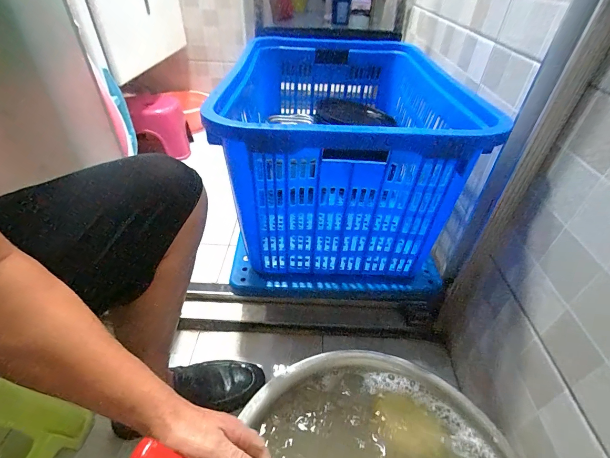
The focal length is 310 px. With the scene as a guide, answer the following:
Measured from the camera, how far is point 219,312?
30.76 inches

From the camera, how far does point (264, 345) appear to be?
0.76 meters

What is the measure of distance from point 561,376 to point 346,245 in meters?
0.37

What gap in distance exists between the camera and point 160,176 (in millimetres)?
428

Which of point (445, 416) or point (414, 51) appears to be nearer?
point (445, 416)

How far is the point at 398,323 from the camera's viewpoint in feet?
2.51

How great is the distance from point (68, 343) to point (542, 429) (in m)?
0.62

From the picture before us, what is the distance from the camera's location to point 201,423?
0.34 metres

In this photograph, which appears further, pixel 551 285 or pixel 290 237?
pixel 290 237

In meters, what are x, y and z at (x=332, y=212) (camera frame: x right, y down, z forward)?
(0.049, -0.030, 0.570)

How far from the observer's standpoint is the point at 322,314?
2.612 ft

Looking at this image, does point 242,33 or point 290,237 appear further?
point 242,33

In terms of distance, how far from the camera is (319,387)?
21.75 inches

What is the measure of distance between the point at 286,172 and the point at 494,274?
44.5 centimetres

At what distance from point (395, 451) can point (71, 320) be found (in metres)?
0.48

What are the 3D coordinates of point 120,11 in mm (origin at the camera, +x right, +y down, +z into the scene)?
(-754, -887, 1273)

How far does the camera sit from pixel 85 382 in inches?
12.54

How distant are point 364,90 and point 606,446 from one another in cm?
96.6

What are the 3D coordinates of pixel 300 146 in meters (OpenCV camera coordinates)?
(-0.006, -0.120, 0.452)

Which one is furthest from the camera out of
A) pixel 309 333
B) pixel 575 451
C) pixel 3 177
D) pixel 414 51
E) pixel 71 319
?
pixel 414 51

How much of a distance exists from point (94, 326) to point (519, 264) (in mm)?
631

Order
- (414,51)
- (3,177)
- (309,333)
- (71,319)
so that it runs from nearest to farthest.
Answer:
(71,319), (3,177), (309,333), (414,51)

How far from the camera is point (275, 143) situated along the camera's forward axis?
1.457 feet
